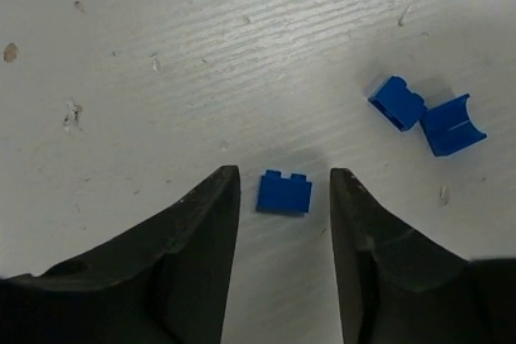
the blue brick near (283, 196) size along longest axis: 1.6 cm
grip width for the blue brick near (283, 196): 1.0 cm
